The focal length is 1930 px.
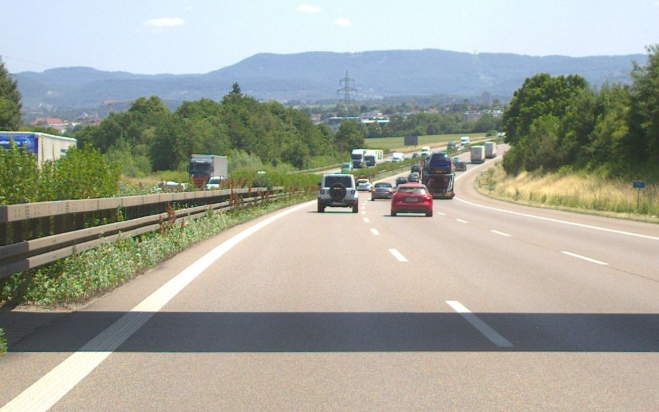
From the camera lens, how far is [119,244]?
27.7 m

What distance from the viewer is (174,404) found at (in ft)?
43.3

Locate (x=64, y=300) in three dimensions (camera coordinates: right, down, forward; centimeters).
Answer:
(-306, 108, 2227)

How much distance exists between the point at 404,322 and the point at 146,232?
14.1m

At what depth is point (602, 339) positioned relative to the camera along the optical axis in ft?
61.6

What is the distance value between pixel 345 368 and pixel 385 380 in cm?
93

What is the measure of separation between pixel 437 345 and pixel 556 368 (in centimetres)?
218

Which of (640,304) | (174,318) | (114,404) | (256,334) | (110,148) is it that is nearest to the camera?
(114,404)

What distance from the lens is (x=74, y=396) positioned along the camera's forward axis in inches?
533

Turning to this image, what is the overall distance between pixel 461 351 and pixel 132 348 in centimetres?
295

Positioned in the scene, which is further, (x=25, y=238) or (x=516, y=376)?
(x=25, y=238)

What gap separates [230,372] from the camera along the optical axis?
1532cm

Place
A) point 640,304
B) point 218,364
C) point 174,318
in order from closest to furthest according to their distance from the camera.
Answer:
point 218,364, point 174,318, point 640,304

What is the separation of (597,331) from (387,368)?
464 cm

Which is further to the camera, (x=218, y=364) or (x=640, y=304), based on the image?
(x=640, y=304)

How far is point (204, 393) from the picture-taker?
1377 cm

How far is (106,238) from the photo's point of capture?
2819 centimetres

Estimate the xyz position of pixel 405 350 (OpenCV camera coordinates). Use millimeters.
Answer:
(684, 1290, 17312)

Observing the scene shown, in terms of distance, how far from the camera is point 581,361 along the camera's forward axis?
54.2ft

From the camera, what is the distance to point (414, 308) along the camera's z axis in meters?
23.0

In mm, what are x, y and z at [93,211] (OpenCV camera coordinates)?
(-3409, 79, 27865)

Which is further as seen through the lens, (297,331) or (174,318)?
(174,318)

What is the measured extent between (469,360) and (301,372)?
1.78 m
